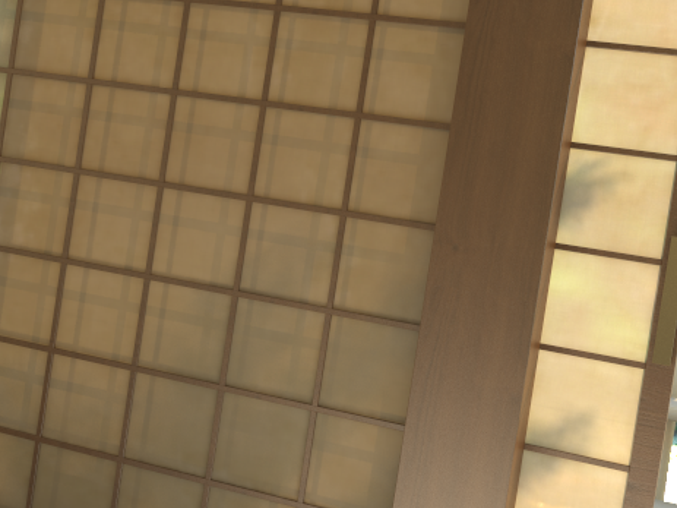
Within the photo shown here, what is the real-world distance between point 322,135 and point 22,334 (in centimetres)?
102

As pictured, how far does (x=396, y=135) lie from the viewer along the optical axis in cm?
327

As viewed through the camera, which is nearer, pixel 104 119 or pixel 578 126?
pixel 578 126

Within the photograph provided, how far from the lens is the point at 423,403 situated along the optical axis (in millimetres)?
3167

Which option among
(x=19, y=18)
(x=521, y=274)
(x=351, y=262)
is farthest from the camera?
(x=19, y=18)

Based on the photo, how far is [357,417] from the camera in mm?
3303

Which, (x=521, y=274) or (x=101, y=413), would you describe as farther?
(x=101, y=413)

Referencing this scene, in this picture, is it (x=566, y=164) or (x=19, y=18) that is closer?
(x=566, y=164)

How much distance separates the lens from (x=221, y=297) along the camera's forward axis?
11.2 ft

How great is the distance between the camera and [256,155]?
11.0ft

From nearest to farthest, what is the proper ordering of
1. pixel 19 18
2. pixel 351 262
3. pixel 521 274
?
1. pixel 521 274
2. pixel 351 262
3. pixel 19 18

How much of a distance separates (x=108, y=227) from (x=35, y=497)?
2.55 feet

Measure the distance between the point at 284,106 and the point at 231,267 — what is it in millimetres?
442

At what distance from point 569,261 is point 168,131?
108 cm

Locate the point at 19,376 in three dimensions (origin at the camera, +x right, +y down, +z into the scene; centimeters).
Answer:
(-89, 35, 357)

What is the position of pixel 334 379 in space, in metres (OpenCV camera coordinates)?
(-0.01, 0.32, 3.32)

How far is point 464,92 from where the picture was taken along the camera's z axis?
313cm

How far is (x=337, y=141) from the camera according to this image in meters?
3.31

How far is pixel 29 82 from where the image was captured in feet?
11.6

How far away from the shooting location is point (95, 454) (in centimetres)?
350

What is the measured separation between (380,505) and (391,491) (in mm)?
46

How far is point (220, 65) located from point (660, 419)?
1.39 meters

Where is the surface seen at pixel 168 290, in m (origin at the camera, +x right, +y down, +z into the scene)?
(-0.45, 0.10, 3.44)
